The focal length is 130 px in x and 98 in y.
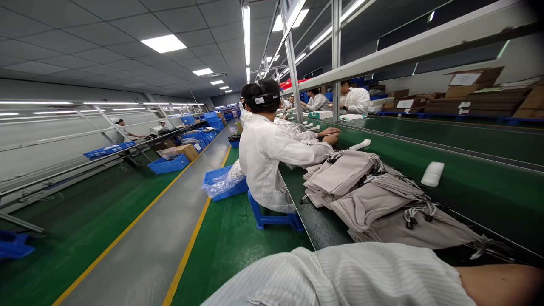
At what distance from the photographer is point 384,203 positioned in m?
0.304

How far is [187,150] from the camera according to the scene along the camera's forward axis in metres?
3.249

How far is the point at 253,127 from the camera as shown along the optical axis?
2.030ft

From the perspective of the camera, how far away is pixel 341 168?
0.415 metres

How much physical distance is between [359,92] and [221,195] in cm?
230.5

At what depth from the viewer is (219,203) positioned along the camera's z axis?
59.96 inches

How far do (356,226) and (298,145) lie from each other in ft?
1.330

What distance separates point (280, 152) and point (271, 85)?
1.283 feet

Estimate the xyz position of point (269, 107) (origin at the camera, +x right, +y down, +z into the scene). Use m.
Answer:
(0.005, -0.307, 0.667)

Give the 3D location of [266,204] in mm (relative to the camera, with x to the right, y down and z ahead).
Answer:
(-17, 417, 842)

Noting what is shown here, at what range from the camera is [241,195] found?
1591mm

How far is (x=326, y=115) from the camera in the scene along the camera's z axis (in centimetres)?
156.5

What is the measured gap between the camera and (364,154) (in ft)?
1.204

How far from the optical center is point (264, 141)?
599 mm

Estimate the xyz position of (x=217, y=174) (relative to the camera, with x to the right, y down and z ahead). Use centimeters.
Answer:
(-69.8, 36.3, 182.6)

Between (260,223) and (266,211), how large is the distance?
0.711 ft

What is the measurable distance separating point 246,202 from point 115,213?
1.875 metres

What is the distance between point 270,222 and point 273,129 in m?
0.977
